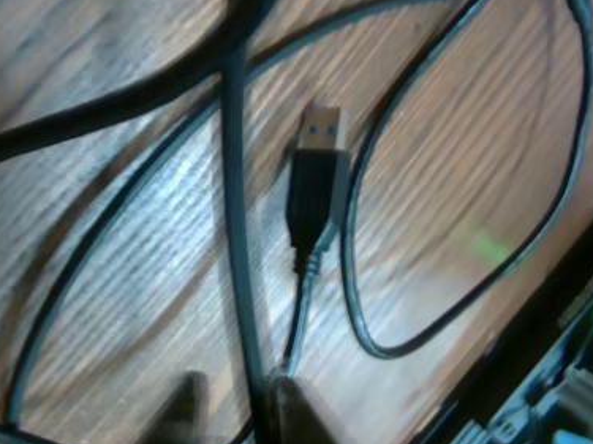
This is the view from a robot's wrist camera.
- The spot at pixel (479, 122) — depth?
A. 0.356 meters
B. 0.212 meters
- B.
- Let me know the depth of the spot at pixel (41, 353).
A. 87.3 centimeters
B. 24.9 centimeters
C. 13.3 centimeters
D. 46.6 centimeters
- C.
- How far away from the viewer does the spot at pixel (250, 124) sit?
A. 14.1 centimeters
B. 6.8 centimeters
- A.
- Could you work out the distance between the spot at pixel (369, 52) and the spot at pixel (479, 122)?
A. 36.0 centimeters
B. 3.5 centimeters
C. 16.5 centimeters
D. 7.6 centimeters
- D.
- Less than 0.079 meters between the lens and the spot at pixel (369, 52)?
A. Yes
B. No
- B.
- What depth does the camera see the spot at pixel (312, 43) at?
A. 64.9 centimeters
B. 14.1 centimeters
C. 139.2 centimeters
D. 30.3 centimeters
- B.
